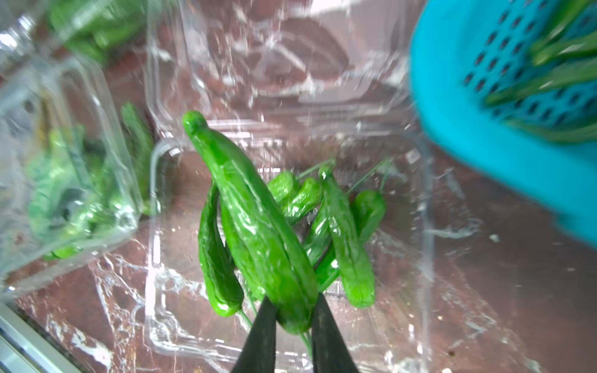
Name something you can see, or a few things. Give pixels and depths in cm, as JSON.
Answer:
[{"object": "open container", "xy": [149, 252], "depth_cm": 20.5}, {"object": "small green peppers", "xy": [255, 220], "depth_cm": 8.0}]

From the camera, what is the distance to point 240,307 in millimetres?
140

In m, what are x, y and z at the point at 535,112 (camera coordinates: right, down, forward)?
(0.171, -0.047, 0.148)

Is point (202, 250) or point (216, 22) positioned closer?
point (202, 250)

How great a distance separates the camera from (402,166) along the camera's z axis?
16.4 centimetres

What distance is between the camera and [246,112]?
0.188 m

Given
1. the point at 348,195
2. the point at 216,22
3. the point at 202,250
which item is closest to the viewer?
the point at 202,250

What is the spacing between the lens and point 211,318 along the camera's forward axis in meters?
0.192

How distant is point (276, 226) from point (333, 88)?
13.5 cm

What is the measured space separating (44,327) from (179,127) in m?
0.256

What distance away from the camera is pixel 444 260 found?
158 mm

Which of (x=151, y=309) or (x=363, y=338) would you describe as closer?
(x=363, y=338)

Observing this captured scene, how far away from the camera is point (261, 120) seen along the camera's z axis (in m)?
0.185

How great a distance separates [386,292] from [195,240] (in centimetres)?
17.1

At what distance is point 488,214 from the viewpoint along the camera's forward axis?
15.3 cm

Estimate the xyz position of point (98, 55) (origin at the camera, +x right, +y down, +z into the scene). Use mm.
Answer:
(-188, -115, 201)

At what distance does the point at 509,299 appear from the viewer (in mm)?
150

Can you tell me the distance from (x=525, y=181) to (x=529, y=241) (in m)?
0.138
